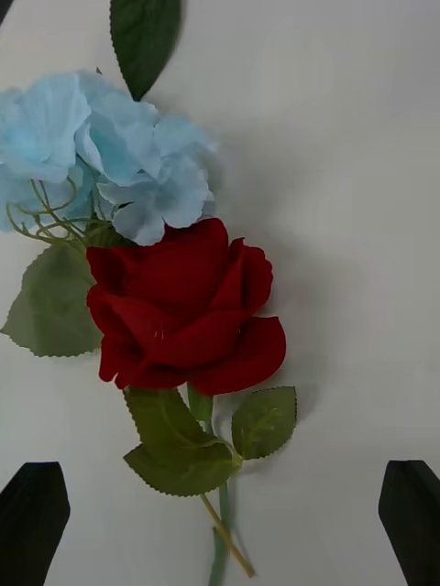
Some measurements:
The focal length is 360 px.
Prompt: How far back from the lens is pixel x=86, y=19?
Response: approx. 242 millimetres

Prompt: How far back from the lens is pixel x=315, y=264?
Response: approx. 175 millimetres

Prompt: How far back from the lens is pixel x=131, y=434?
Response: approx. 270 millimetres

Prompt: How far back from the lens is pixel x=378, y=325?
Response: approx. 162 millimetres

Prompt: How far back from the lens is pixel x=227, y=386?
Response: approx. 161 millimetres

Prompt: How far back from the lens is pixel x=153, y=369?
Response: approx. 162 millimetres

